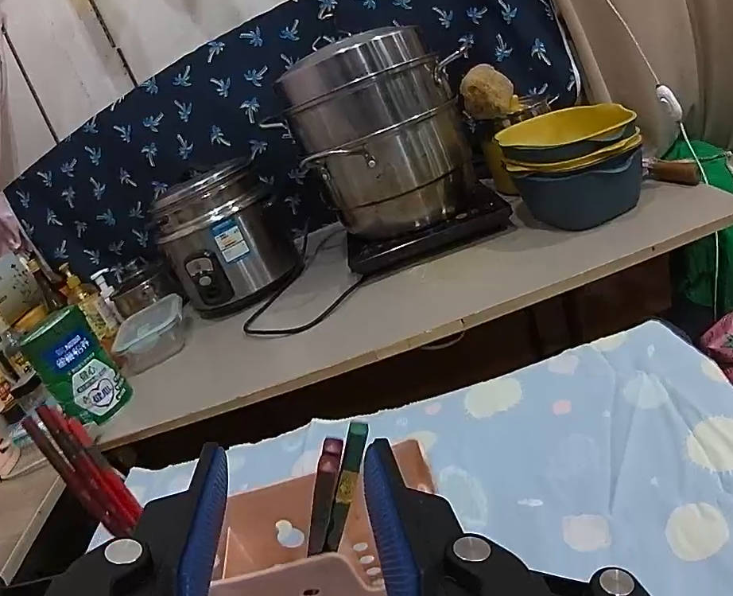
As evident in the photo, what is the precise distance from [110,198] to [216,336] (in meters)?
0.551

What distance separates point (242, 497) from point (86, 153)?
3.600 feet

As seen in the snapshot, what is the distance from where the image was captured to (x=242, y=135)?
104.8 centimetres

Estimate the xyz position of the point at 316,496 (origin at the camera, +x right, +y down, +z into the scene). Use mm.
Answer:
(-18, 76, 180)

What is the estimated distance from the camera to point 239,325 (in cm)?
85.9

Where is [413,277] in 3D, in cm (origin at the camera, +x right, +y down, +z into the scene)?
(7.3, -3.2, 75.7)

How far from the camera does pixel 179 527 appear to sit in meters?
0.081

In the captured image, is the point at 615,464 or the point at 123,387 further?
the point at 123,387

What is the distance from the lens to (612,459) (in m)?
0.350

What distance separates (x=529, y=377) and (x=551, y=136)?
1.568 ft

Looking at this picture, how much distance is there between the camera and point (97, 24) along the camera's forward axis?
999 mm

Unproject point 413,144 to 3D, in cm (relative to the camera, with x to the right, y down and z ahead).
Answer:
(7.5, -23.3, 72.5)

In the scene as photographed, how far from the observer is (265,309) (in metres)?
0.867

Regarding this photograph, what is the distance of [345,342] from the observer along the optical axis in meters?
0.649

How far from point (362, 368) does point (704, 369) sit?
0.441 m

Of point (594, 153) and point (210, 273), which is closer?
point (594, 153)

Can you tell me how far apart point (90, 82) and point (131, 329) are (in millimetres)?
717

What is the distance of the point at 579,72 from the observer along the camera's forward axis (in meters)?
0.900

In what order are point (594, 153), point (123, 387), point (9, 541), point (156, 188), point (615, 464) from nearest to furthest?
1. point (615, 464)
2. point (9, 541)
3. point (594, 153)
4. point (123, 387)
5. point (156, 188)

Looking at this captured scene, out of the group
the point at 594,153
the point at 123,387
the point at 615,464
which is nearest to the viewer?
the point at 615,464

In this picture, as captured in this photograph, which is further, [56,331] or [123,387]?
[123,387]

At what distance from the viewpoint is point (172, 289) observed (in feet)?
3.490

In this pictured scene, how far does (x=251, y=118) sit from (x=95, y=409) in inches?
27.54
